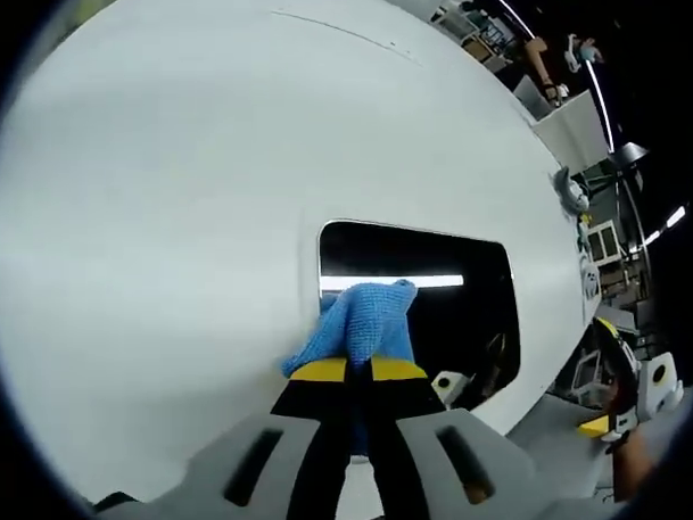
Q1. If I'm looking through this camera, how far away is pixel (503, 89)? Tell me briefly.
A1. It's 749 millimetres away.

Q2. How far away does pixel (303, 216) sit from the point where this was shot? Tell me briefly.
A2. Close to 152 millimetres.

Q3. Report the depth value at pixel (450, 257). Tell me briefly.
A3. Approximately 196 millimetres.

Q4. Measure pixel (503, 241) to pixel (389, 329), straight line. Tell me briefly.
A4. Approximately 231 millimetres.

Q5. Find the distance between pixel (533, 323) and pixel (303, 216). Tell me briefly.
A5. That's roughly 327 millimetres.

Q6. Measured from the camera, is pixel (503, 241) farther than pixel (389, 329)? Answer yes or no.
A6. yes

